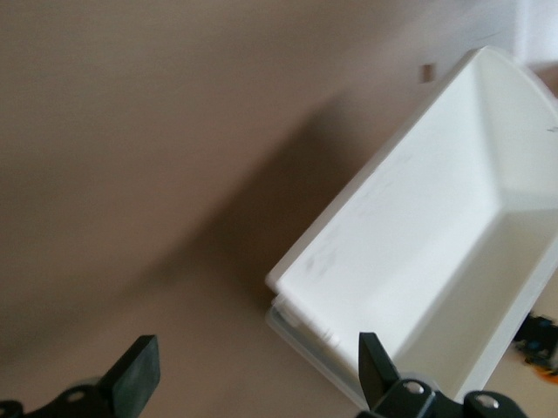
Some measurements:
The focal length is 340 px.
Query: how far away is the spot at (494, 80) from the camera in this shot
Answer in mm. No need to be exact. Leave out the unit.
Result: 309
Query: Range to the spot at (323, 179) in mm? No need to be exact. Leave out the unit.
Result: 413
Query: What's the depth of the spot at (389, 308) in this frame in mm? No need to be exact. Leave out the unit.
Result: 324
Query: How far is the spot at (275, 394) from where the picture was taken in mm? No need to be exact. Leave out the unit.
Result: 458
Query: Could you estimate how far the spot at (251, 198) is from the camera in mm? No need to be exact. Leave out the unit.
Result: 359
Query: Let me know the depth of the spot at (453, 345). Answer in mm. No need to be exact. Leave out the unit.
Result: 298
